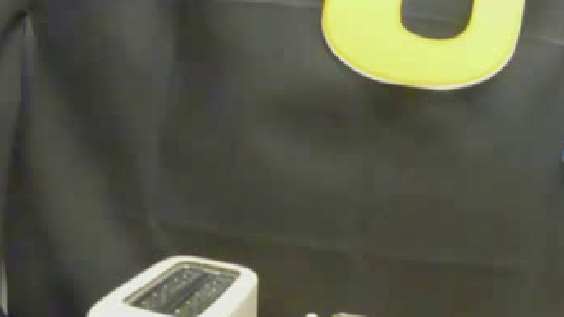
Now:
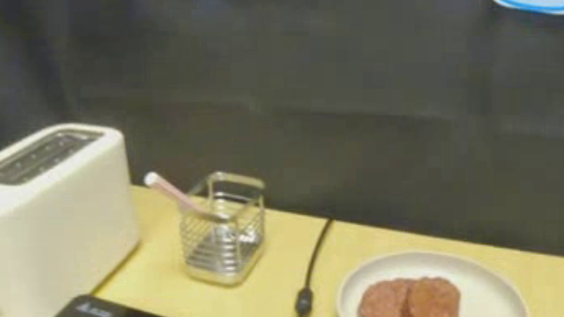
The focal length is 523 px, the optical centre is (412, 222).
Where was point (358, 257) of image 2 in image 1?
out of view
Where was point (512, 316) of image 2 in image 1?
out of view
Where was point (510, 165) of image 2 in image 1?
out of view
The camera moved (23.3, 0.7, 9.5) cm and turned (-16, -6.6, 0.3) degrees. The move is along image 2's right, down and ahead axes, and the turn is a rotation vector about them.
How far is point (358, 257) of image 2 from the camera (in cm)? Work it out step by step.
Same point in image 1: out of view, so can't triangulate
Estimated depth: about 72.4 cm
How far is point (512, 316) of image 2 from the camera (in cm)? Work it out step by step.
Same point in image 1: out of view, so can't triangulate
Estimated depth: about 61.8 cm
